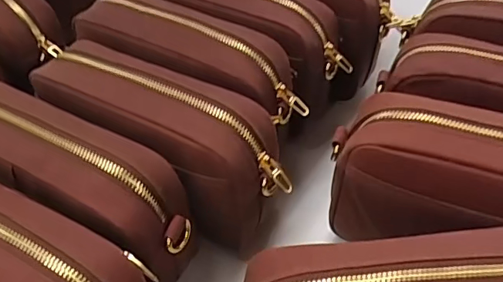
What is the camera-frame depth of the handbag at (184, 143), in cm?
37.0
